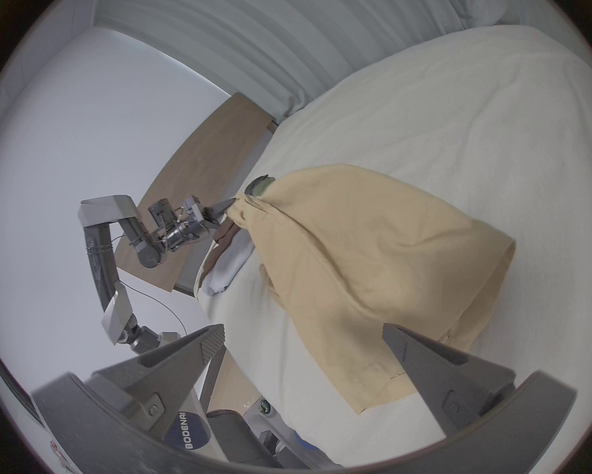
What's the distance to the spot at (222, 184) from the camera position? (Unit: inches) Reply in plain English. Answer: The camera sees the spot at (222, 184) at a depth of 41.2 in.
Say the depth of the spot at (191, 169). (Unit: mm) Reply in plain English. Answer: In this image, the depth of the spot at (191, 169) is roughly 927 mm.
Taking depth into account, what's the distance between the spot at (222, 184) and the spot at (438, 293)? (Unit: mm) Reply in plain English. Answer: The spot at (222, 184) and the spot at (438, 293) are 1182 mm apart.
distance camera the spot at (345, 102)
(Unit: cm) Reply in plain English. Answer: The distance between the lens and the spot at (345, 102) is 58.5 cm.
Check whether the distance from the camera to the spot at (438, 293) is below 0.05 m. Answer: no
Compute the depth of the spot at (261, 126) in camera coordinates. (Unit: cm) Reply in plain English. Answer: From the lens, the spot at (261, 126) is about 123.1 cm away.
